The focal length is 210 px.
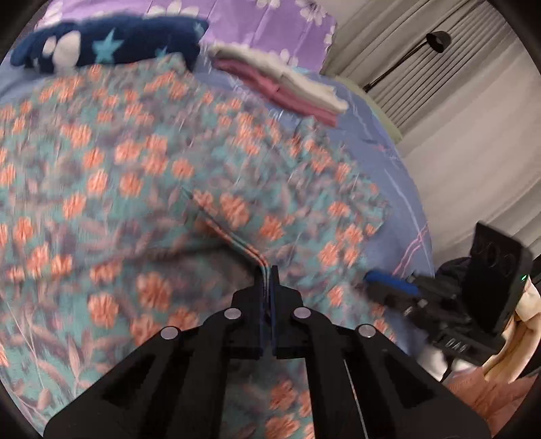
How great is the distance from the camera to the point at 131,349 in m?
0.073

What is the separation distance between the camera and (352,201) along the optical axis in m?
0.244

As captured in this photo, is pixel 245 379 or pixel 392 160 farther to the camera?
pixel 392 160

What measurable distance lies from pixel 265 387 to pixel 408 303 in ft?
0.455

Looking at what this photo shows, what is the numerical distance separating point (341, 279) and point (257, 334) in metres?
0.123

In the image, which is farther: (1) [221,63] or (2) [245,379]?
(1) [221,63]

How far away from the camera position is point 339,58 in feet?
3.513

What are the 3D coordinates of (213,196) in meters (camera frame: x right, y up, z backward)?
(-0.043, 0.019, -0.158)

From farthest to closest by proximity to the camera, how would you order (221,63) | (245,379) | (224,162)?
(221,63) → (224,162) → (245,379)

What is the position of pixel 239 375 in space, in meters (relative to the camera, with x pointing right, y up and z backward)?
(-0.016, -0.089, -0.094)

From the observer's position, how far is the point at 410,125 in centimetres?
89.2

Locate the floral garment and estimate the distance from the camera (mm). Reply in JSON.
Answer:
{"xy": [142, 176], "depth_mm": 128}

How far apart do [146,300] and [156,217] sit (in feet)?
0.176

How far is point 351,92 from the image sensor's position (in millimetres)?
732

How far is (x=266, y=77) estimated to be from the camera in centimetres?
27.2

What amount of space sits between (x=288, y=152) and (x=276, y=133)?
0.030 metres

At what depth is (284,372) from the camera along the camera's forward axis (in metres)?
0.107

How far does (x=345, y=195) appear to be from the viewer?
0.797 feet
